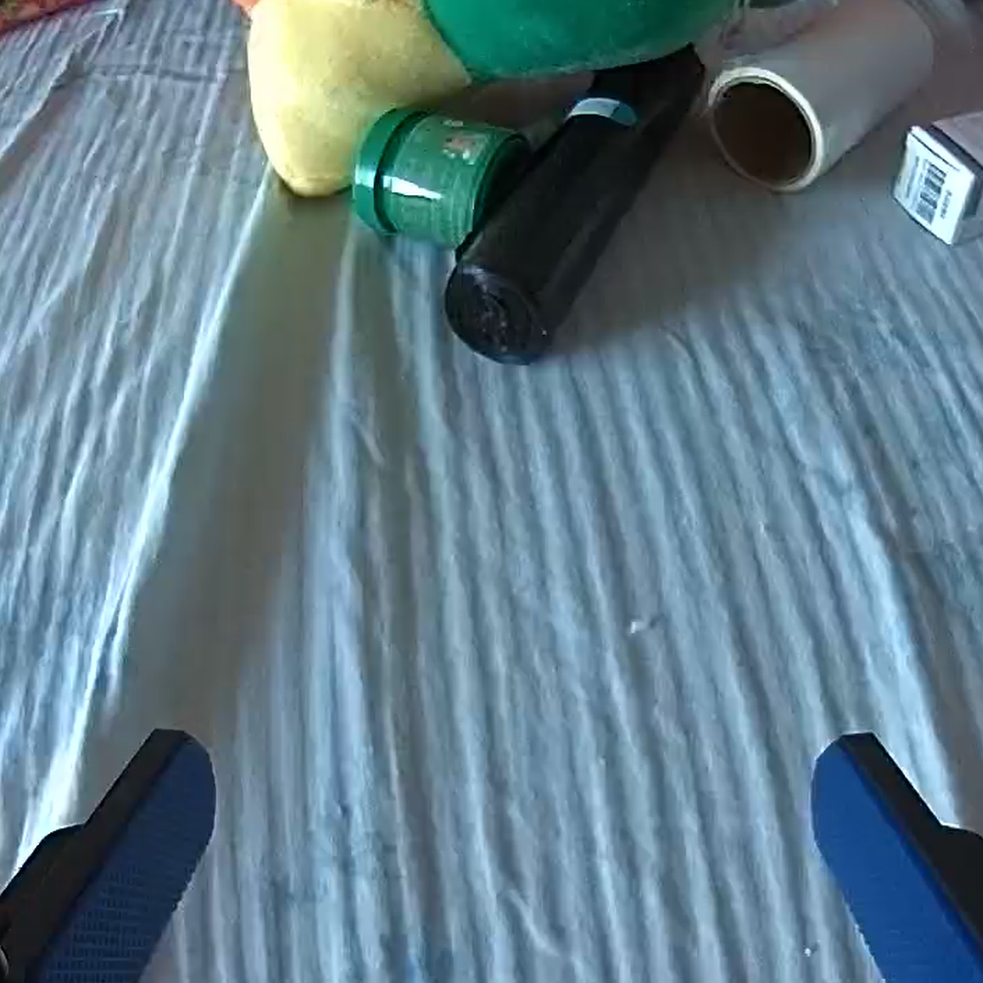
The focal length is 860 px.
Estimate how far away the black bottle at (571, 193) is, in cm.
25.0
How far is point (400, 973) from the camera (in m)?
0.16
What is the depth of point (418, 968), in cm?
16.1
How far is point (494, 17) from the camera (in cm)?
20.7
